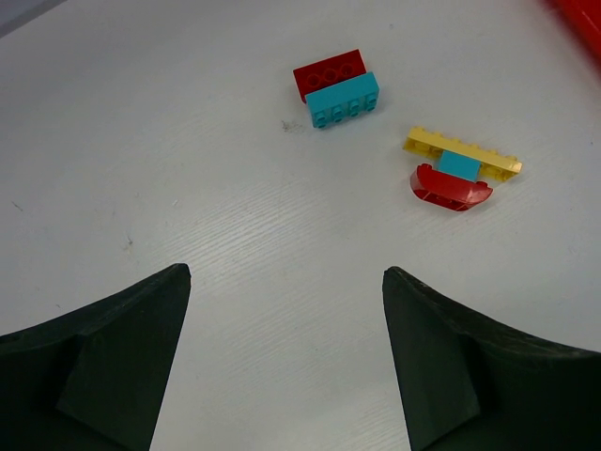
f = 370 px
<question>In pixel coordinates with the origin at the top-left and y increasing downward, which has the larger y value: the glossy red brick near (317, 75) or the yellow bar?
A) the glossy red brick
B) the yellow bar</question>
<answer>B)</answer>
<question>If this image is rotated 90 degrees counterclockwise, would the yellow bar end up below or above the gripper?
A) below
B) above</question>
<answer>B)</answer>
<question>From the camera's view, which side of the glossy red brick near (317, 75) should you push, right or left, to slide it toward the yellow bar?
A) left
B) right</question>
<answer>A)</answer>
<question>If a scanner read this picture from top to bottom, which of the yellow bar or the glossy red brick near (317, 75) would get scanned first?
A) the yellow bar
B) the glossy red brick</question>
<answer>B)</answer>
